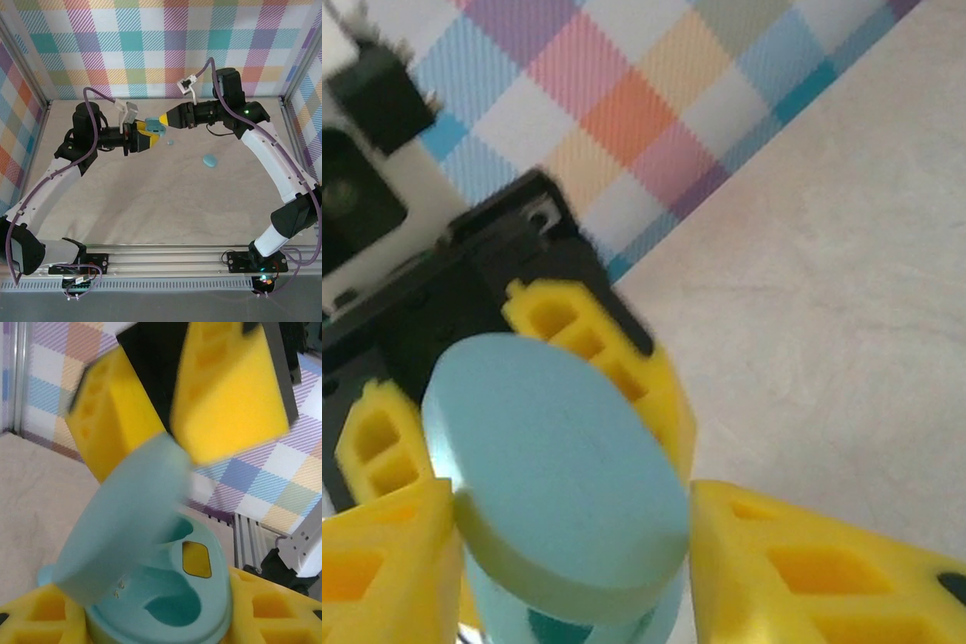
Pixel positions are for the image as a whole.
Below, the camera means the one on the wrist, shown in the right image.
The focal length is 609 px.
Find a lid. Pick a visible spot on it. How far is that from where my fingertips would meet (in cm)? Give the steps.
Where the fingertips would meet: pixel (574, 513), depth ≈ 9.3 cm
Lid: pixel (556, 453), depth ≈ 10.0 cm
Forward = object depth − fingertip depth = 10.0 − 9.3 = 0.7 cm
Right of the fingertips ≈ -0.3 cm
Down from the fingertips ≈ -0.7 cm
Distance = √(forward² + right² + down²) = √(0.7² + (-0.3)² + (-0.7)²) = 1.0 cm
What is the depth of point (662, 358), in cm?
13.8
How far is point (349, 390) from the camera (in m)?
0.152
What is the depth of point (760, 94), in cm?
73.5
